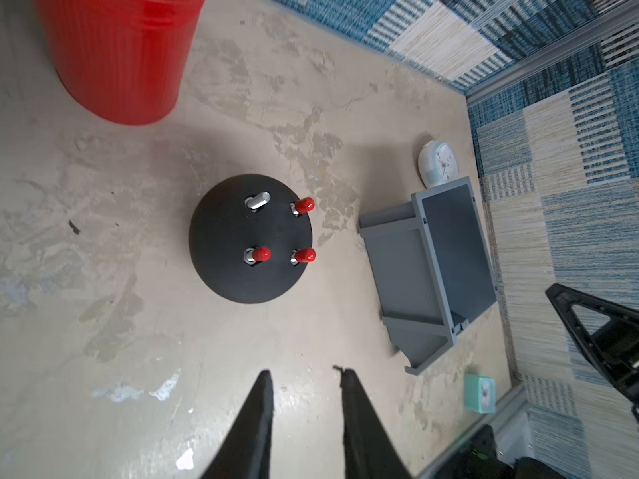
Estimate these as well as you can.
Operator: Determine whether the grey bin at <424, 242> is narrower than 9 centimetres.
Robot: Nope.
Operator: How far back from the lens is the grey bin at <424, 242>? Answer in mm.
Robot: About 341 millimetres.
